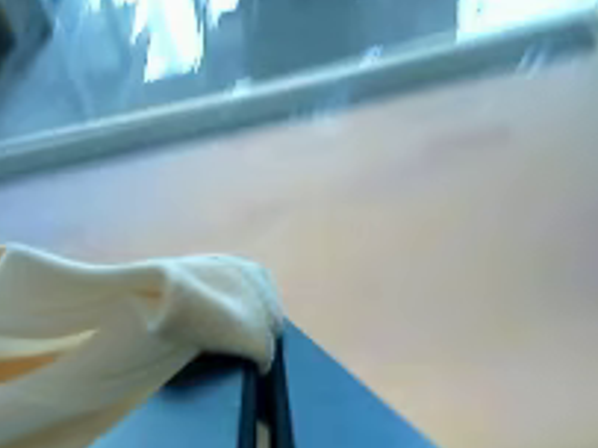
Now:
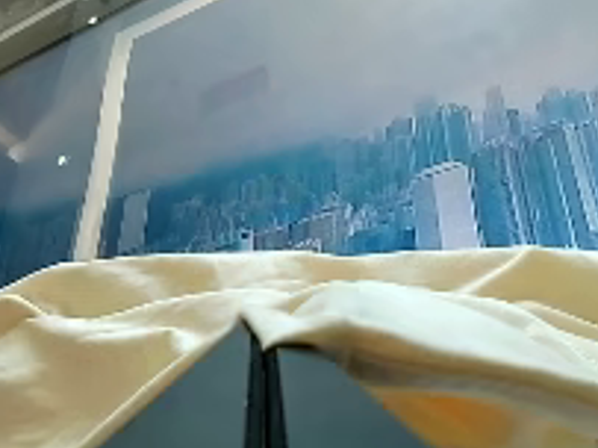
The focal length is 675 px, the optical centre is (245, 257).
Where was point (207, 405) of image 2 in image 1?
on the gripper
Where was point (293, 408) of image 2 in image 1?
on the gripper
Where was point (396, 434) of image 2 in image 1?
on the gripper
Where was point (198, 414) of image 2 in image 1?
on the gripper
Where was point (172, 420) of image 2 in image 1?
on the gripper
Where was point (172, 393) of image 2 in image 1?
on the gripper
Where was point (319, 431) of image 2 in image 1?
on the gripper
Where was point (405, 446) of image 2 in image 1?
on the gripper
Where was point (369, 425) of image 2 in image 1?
on the gripper
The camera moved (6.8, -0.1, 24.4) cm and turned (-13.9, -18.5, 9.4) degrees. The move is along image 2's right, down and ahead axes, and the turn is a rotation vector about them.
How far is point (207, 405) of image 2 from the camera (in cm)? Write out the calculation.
In image 1: it moves with the camera, so can't triangulate
Depth ≈ 11.5 cm
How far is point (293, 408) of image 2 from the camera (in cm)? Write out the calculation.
In image 1: it moves with the camera, so can't triangulate
Depth ≈ 11.6 cm
